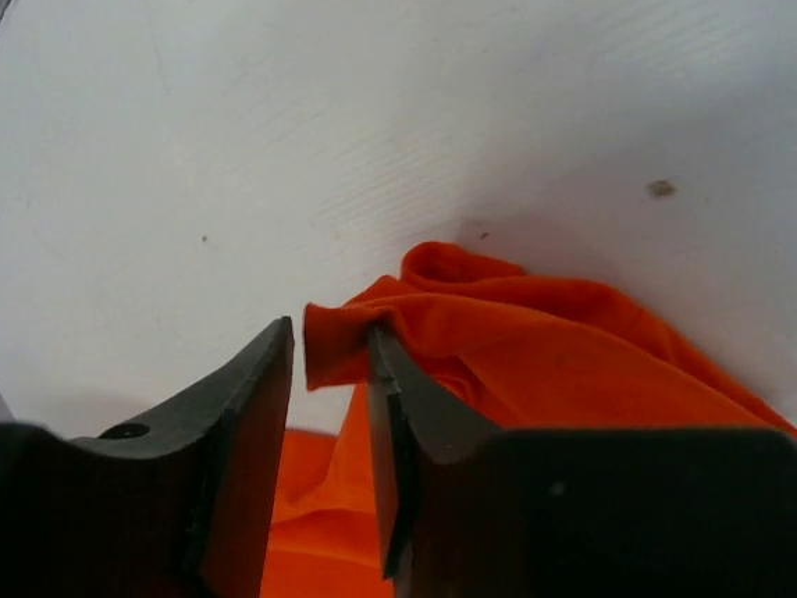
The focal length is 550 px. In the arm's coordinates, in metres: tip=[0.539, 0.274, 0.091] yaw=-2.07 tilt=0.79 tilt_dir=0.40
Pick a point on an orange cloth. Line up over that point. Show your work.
Orange cloth: pixel (538, 351)
Where the gripper would land: (334, 330)
Offset right in the picture ≈ 0.044 m
Offset up in the picture ≈ -0.008 m
Picture right, in the arm's axes = (cos(yaw), sin(yaw)) = (cos(-2.07), sin(-2.07)) = (-0.479, -0.878)
Picture up, in the arm's axes = (-sin(yaw), cos(yaw)) = (0.878, -0.479)
Move = offset right * picture right + offset up * picture up = 0.044 * (-0.479, -0.878) + (-0.008) * (0.878, -0.479) = (-0.028, -0.035) m
Goal = tip + move = (0.539, 0.274) + (-0.028, -0.035) = (0.511, 0.239) m
Length of the move = sqrt((-0.028)^2 + (-0.035)^2) = 0.045 m
Lined up to begin with (within 0.02 m)? 0.045 >= 0.02, so no
